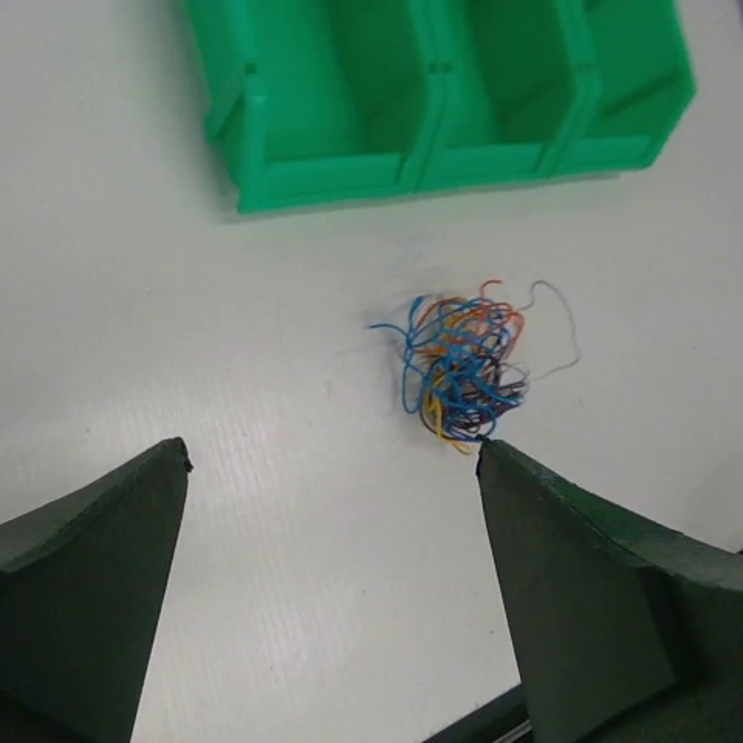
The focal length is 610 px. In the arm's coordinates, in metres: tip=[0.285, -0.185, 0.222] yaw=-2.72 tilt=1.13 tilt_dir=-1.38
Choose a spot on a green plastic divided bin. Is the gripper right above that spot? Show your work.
Green plastic divided bin: at (325, 89)
Spot straight below the gripper: (175, 476)
Offset right in the picture ≈ 0.082 m
Offset up in the picture ≈ 0.253 m
Picture right, in the arm's axes = (cos(yaw), sin(yaw)) = (cos(-2.72), sin(-2.72)) = (-0.912, -0.409)
Picture up, in the arm's axes = (-sin(yaw), cos(yaw)) = (0.409, -0.912)
Move = offset right × picture right + offset up × picture up = 0.082 × (-0.912, -0.409) + 0.253 × (0.409, -0.912) = (0.029, -0.264) m
Target = tip + move = (0.285, -0.185) + (0.029, -0.264) = (0.314, -0.449) m
Length of the move = √(0.029² + (-0.264)²) = 0.266 m
Lined up (within 0.02 m)? 0.266 ≥ 0.02, so no
